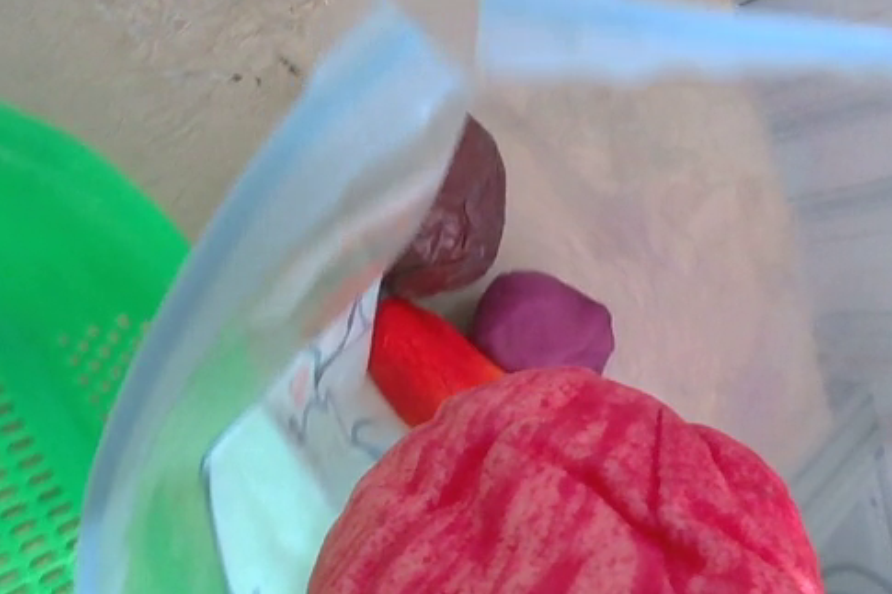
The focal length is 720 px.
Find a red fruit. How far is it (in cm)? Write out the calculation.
Position in the image: (422, 365)
Edges: (375, 385), (453, 329)
Apparent span = sqrt((453 - 375)^2 + (385 - 329)^2) = 96 px
Actual span ≈ 4.3 cm
Distance from the camera = focal length * actual span / apparent span = 720 * 4.3 / 96 = 32.2 cm
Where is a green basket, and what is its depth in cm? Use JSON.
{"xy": [74, 262], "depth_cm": 19.6}
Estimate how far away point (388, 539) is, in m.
0.079
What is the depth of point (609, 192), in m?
0.441
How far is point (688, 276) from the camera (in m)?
0.495
